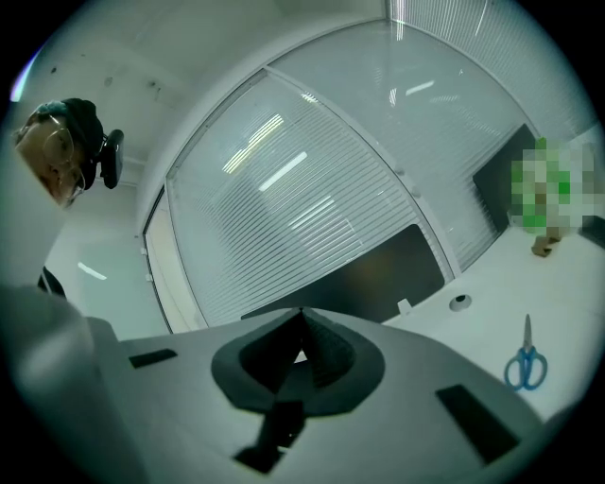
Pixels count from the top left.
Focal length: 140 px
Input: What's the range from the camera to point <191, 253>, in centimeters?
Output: 79.0 cm
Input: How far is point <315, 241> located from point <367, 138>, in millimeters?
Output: 444 mm
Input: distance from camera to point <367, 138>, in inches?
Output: 17.4 in
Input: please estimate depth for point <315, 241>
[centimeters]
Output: 52.9 cm
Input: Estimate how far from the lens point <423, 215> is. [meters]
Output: 0.388 m
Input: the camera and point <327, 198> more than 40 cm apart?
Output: yes
